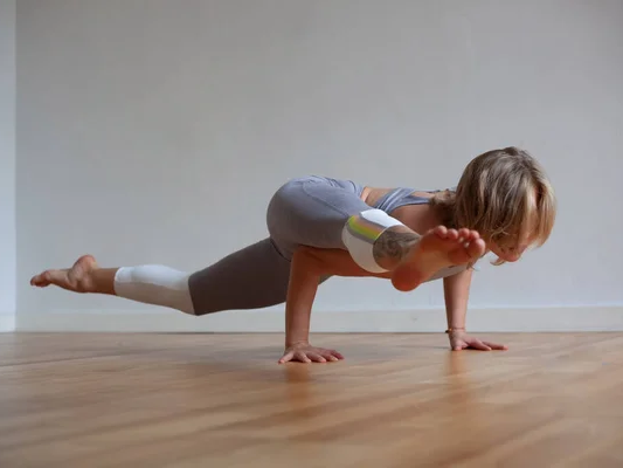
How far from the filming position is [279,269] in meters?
2.22

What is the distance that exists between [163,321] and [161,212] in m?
0.50

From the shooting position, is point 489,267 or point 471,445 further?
point 489,267

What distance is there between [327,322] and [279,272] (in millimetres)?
1317

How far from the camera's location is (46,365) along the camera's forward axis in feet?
6.51

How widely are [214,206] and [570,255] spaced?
153cm

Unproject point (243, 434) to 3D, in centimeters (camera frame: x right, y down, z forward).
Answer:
(-7, 21, 92)

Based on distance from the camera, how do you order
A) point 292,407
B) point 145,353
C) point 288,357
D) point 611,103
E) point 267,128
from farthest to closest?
point 267,128 > point 611,103 > point 145,353 > point 288,357 > point 292,407

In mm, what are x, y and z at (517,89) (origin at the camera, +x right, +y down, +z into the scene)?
(782, -549, 3289)

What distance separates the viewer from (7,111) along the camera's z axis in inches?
166

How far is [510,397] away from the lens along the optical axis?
1214mm

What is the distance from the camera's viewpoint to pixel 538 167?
176 cm

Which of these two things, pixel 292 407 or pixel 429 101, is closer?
pixel 292 407

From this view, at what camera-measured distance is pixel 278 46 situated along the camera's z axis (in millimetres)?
3716

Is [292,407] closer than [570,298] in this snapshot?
Yes

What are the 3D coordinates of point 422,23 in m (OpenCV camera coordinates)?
(0.44, -0.84, 3.44)

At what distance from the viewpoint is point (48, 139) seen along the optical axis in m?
4.19

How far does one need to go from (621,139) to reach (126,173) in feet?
7.10

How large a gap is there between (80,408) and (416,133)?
8.07 ft

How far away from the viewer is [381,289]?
137 inches

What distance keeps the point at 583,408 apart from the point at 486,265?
2275 mm

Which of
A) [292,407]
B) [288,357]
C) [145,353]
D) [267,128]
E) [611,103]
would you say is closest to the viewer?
[292,407]

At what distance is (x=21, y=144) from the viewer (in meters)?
4.25
